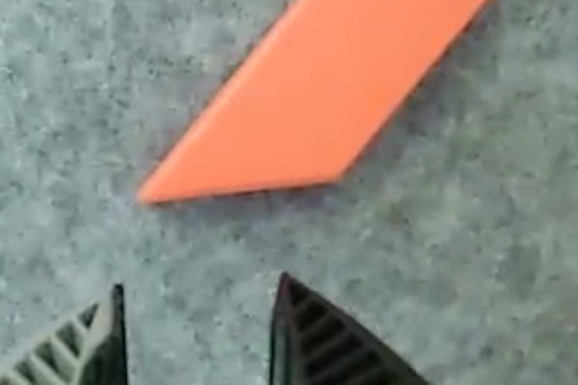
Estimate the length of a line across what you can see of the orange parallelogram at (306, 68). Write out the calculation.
Real span ≈ 2.6 cm
Edges: (266, 35), (380, 130)
Span in pixels = √((380 - 266)² + (130 - 35)²) = 148 px
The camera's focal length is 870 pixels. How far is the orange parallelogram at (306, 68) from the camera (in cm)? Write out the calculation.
Distance = focal length · real span / span in pixels = 870 · 2.6 / 148 = 15.3 cm
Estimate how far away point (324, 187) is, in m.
0.160
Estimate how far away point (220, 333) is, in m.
0.160
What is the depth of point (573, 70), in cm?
16.1
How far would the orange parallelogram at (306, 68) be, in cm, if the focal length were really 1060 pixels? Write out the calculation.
Distance = focal length · real span / span in pixels = 1060 · 2.6 / 148 = 18.6 cm
